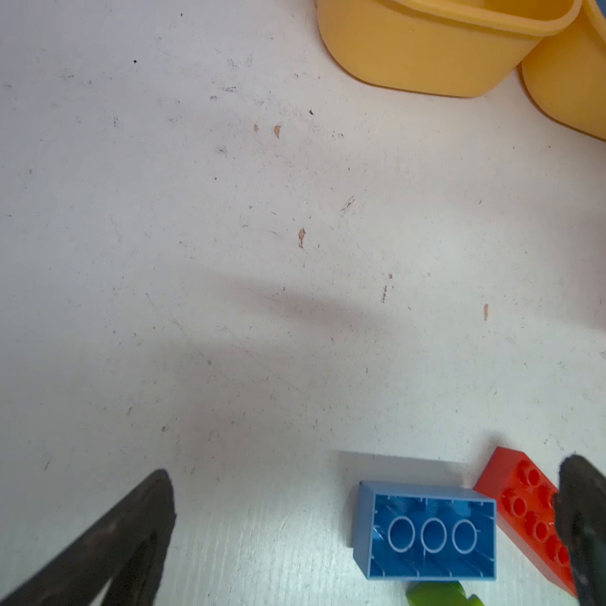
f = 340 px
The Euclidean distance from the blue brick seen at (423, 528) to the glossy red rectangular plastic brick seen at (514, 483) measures 2.1 inches.
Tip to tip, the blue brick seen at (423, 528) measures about 2.7 inches.
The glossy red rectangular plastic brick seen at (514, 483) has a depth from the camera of 6.9 inches.
